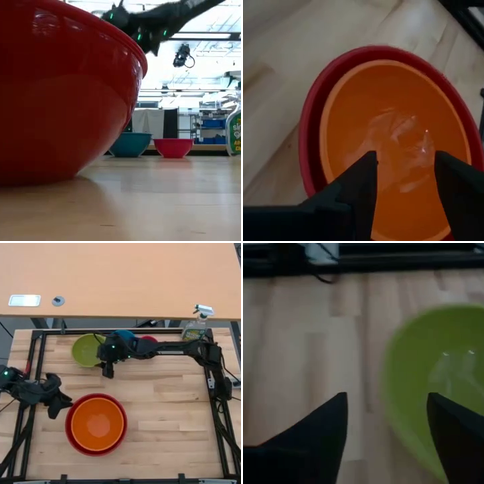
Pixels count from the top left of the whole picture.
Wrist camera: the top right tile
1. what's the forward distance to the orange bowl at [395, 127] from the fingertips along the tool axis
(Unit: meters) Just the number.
0.204
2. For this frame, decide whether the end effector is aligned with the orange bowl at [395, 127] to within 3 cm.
no
